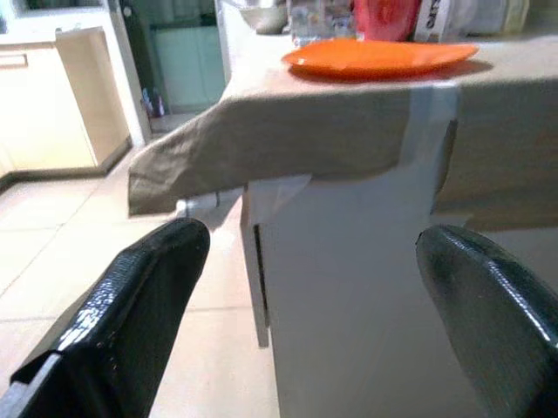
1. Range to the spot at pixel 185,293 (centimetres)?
9.1
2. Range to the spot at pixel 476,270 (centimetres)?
7.6
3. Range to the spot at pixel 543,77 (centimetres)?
32.4
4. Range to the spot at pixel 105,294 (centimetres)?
6.4
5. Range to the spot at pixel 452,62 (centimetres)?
35.5
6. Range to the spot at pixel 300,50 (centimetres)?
45.8
